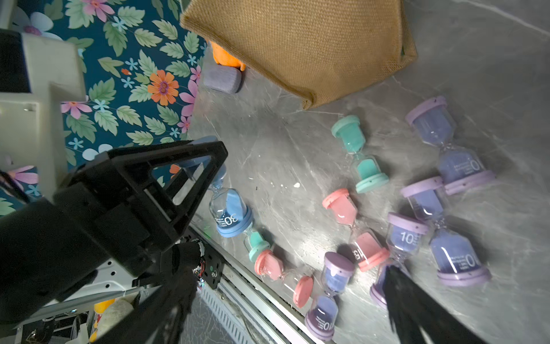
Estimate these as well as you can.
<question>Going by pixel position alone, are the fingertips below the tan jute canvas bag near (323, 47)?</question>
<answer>Yes.</answer>
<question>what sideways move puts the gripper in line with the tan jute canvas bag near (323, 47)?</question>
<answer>4.5 cm right, more or less.</answer>
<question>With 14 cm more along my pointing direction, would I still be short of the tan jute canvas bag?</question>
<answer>Yes.</answer>
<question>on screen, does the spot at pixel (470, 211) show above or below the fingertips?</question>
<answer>In the picture, the spot at pixel (470, 211) is above the fingertips.</answer>
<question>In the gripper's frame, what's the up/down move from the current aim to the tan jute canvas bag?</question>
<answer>Offset is 10.5 cm up.</answer>
